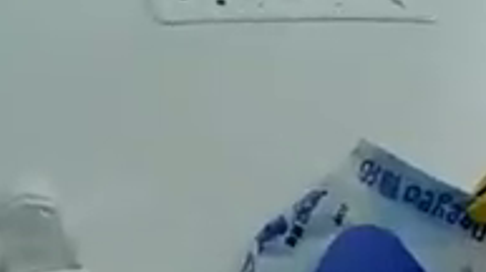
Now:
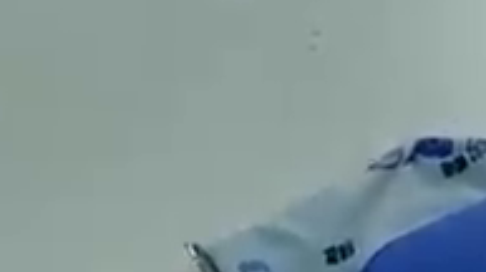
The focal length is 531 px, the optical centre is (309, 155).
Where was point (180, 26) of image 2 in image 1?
[334, 92]
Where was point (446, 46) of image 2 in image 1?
[482, 100]
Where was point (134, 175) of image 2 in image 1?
[330, 163]
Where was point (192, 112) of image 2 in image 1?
[351, 135]
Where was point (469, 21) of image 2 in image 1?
out of view
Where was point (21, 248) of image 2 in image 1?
[282, 193]
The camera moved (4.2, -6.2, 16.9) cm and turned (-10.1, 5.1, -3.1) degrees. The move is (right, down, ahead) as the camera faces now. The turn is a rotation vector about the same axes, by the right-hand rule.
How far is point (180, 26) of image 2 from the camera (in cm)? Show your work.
In image 1: (334, 92)
Lens distortion: too large to triangulate
Depth by eye ≈ 21.3 cm
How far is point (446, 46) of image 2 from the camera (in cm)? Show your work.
In image 1: (482, 100)
Lens distortion: too large to triangulate
Depth by eye ≈ 28.3 cm
